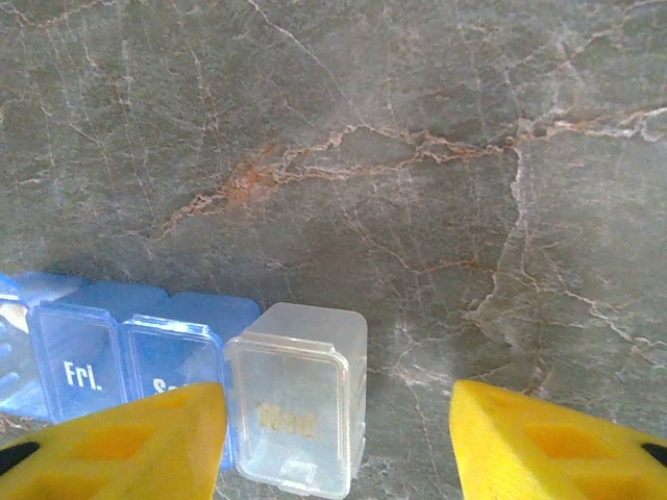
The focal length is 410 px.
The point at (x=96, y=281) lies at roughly 4.8 in from the camera.
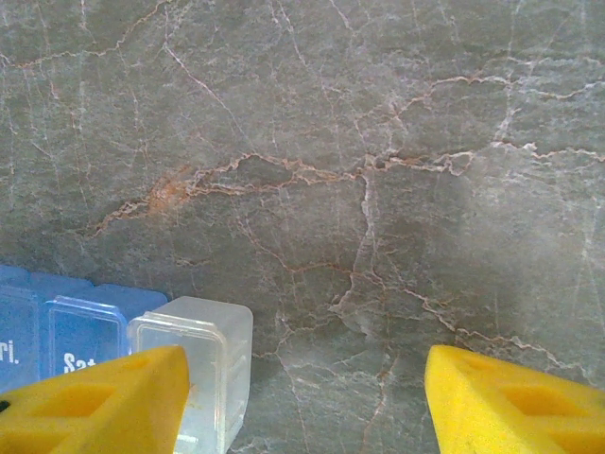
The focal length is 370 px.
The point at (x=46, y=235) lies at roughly 5.1 in from the camera.
